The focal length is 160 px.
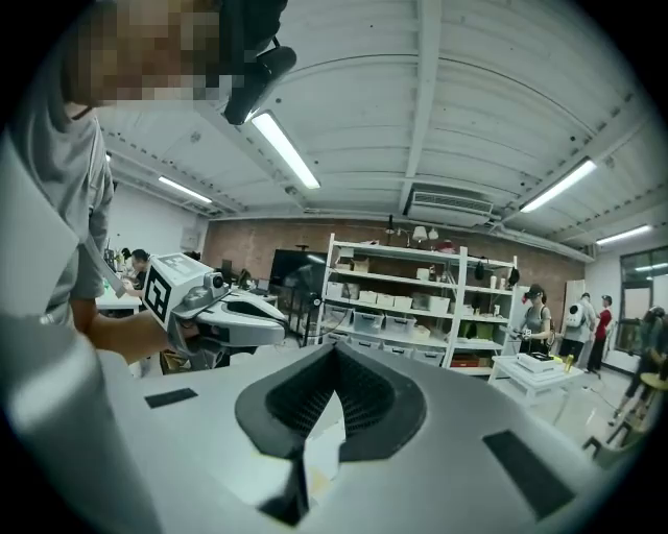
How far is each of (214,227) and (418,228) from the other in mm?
5392

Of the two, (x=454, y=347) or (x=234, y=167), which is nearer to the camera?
(x=454, y=347)

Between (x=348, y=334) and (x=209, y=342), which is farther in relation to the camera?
(x=348, y=334)

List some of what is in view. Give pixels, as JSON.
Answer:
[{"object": "tablecloth", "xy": [326, 443]}]

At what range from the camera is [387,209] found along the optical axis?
2906 millimetres

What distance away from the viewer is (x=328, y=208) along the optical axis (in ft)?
10.799

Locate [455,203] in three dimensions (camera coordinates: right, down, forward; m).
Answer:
(1.786, -0.916, 1.924)

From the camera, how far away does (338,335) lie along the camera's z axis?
2227mm

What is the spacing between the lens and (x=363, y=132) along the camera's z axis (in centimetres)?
140.7

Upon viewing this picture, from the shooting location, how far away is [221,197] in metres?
3.155

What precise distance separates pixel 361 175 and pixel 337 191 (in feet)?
2.479

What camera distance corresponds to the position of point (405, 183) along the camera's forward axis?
6.215 ft

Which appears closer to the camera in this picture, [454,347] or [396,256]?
[454,347]

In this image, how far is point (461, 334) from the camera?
1.936 meters

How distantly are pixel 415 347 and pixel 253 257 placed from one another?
3.774 meters

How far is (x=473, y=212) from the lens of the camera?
1888 millimetres

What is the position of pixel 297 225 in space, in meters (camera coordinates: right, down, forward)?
(-0.819, -0.875, 3.363)

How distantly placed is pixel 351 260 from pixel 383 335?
1.283 meters
